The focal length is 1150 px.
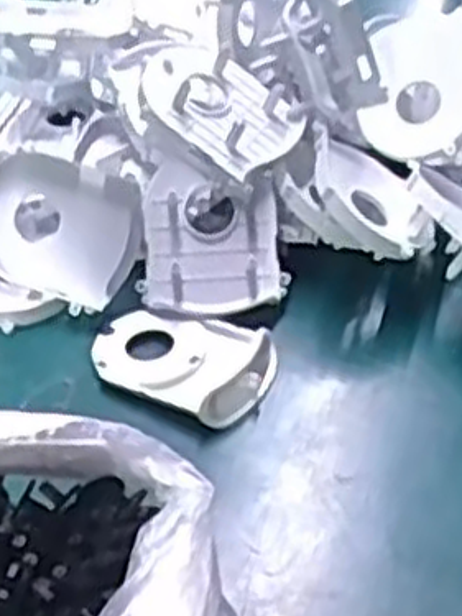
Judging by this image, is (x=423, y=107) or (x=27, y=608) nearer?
(x=27, y=608)

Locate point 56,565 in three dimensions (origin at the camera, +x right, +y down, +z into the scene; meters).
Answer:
(-0.067, 0.099, 0.431)

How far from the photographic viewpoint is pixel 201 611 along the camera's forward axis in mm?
386

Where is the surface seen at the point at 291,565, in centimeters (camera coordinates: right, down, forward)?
(2.4, 10.2, 44.8)

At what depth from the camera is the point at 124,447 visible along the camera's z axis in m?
0.452

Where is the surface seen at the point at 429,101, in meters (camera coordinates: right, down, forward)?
(0.104, -0.108, 0.616)

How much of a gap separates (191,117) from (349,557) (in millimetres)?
227

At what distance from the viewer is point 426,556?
452 millimetres

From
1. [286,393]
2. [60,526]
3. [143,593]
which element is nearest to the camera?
[143,593]

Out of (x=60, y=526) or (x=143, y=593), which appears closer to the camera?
(x=143, y=593)

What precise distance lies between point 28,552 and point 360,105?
285 millimetres

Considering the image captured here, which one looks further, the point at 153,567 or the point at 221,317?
the point at 221,317

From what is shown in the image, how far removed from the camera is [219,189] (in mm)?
558

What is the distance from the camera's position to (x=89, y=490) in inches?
18.15

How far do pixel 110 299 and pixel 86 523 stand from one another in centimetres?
14.3

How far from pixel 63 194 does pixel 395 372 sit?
0.181m

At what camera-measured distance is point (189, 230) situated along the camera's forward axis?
0.556 m

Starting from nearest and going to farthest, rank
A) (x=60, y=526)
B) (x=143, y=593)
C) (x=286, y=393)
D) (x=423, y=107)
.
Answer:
(x=143, y=593) < (x=60, y=526) < (x=286, y=393) < (x=423, y=107)

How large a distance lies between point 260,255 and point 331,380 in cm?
7.0

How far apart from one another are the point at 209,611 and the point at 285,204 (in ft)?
0.768

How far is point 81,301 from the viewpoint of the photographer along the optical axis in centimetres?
55.6

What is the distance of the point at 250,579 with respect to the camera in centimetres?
44.3

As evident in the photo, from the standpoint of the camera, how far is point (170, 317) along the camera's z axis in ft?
1.799
